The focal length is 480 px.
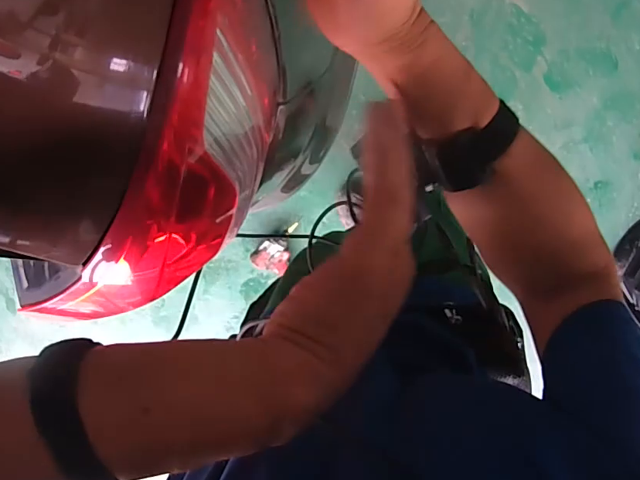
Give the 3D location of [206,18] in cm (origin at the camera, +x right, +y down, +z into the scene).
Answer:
(-6.6, -13.2, 25.6)

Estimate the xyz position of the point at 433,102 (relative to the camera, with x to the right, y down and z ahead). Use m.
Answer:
(0.069, -0.081, 0.269)

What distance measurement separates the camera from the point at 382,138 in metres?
0.228

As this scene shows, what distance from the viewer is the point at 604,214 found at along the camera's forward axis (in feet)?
4.068

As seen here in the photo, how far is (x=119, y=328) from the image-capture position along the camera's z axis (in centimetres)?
155.7

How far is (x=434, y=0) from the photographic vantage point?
1.150m

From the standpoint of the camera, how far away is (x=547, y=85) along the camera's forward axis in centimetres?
117.0

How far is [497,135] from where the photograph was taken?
275mm

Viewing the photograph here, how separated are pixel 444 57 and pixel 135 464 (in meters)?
0.266

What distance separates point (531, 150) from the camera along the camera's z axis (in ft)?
0.911

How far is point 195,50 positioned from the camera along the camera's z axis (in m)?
0.255

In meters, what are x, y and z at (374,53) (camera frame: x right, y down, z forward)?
(0.034, -0.108, 0.263)

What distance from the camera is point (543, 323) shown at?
30.5 cm
